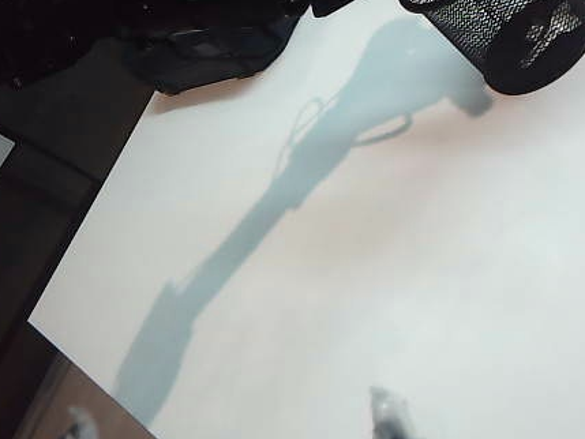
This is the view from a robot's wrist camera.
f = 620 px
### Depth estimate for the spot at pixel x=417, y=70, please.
52.0 cm

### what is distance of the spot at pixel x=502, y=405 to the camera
32.5 cm

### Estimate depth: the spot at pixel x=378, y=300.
42.8 cm

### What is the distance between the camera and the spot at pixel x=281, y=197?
59.3 cm

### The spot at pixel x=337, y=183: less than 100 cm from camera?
yes

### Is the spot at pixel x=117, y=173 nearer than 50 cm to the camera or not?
no

